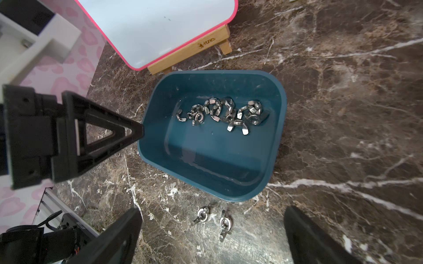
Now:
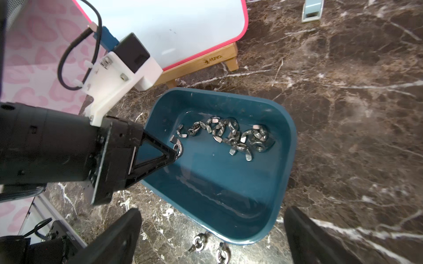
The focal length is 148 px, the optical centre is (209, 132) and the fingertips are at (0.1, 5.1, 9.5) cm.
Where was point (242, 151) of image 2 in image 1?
[239, 126]
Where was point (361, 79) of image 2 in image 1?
[346, 48]
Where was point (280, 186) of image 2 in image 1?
[272, 152]
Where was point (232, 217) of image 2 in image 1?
[231, 185]
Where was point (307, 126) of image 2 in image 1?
[299, 97]
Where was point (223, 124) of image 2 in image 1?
[220, 104]
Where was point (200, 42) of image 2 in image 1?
[194, 27]
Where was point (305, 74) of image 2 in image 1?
[295, 49]
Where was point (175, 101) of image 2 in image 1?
[172, 87]
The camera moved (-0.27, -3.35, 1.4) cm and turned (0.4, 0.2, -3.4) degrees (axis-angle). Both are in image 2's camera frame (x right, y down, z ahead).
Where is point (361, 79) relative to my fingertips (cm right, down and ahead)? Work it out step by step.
Match in image 1: (346, 48)
Lens distortion: small, but non-square pixels can throw off triangulation
Depth ≈ 20.5 cm
Right of the camera ≈ 21.1 cm
Down from the camera ≈ -6.8 cm
Offset = (right, down, depth) − fingertips = (21.1, -6.8, 20.5) − (0.1, 5.1, 9.5) = (21.0, -11.9, 11.0) cm
If I closed now, would that point be between the fingertips? no
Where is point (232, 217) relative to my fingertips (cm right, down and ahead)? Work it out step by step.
Match in image 1: (231, 185)
Lens distortion: small, but non-square pixels can throw off triangulation
Depth ≈ 21.7 cm
Right of the camera ≈ 3.4 cm
Down from the camera ≈ 11.6 cm
Offset = (right, down, depth) − fingertips = (3.4, 11.6, 21.7) − (0.1, 5.1, 9.5) = (3.3, 6.5, 12.2) cm
If I closed now, would that point be between the fingertips? no
